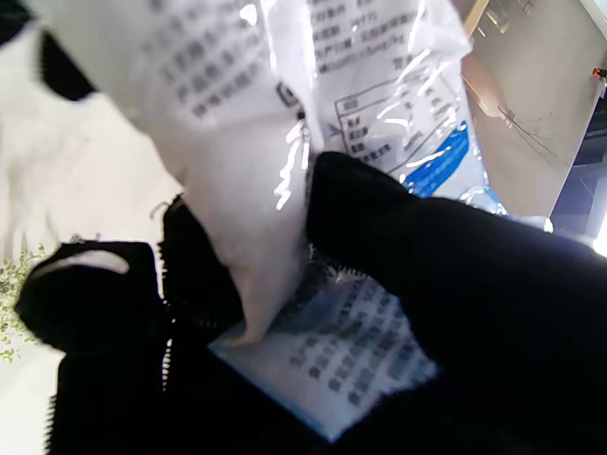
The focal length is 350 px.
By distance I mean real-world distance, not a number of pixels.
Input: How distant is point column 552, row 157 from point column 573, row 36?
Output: around 32.6 cm
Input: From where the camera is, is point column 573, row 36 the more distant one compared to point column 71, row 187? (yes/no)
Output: yes
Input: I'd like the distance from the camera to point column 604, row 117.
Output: around 225.9 cm
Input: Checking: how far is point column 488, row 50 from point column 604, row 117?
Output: around 219.7 cm
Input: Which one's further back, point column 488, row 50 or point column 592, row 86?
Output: point column 592, row 86
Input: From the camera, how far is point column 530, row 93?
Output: around 80.8 cm
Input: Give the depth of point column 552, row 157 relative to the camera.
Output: around 83.5 cm
